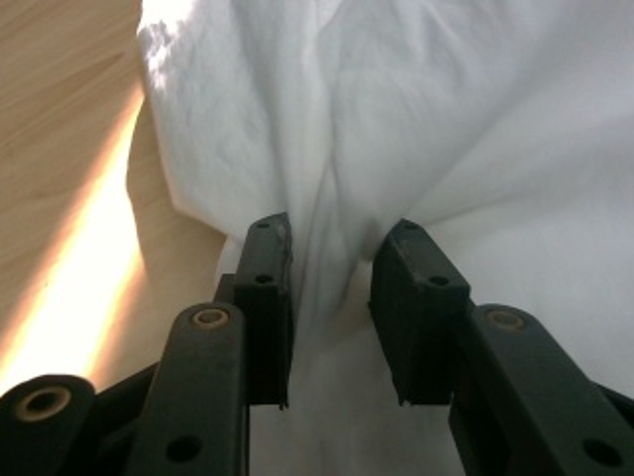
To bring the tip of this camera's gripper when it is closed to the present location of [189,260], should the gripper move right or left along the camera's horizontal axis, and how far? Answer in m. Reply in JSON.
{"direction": "left", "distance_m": 0.047}

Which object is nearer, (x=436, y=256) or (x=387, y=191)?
(x=436, y=256)

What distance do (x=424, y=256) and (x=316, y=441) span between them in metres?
0.047

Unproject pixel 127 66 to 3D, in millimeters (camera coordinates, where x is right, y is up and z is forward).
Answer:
(-84, 76, 186)

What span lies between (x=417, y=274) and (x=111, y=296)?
108 millimetres

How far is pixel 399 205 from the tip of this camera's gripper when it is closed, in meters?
0.020

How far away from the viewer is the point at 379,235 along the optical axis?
0.107 metres

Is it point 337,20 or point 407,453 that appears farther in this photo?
point 337,20

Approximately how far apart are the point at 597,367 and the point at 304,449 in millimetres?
64

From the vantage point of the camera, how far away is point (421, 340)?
7.7 cm

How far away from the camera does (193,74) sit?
156 mm

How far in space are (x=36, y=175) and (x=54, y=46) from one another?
0.076m

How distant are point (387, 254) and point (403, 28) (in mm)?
86

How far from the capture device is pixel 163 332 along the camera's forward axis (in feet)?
0.440

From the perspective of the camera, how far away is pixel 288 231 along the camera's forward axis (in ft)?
0.350

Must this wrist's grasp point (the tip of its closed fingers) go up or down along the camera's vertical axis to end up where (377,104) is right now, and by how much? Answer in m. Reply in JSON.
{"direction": "up", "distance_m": 0.041}

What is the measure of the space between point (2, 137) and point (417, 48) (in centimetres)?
17.7

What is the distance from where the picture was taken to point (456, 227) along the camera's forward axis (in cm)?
11.3

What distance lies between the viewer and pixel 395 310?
0.285 ft

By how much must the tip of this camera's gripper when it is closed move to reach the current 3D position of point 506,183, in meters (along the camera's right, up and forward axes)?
(0.044, 0.016, 0.000)

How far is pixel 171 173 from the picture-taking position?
0.141 m

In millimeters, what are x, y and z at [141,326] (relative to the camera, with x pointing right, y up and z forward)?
(-57, -29, 136)

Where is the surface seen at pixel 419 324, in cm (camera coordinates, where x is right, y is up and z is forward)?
(1.8, -1.5, 7.6)

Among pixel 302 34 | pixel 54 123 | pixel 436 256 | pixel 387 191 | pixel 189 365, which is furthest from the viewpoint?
pixel 54 123

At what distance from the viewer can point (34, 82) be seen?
19.4 cm

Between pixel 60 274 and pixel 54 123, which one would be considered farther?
pixel 54 123

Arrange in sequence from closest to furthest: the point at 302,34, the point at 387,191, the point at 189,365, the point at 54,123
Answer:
1. the point at 189,365
2. the point at 387,191
3. the point at 302,34
4. the point at 54,123
